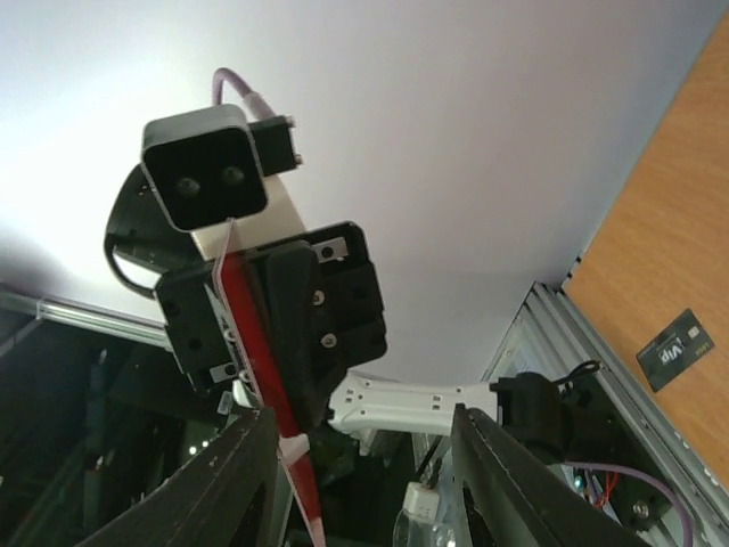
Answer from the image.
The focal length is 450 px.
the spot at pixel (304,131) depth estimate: 65.6 centimetres.
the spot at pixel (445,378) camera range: 89.0 centimetres.
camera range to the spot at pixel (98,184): 69.4 centimetres.
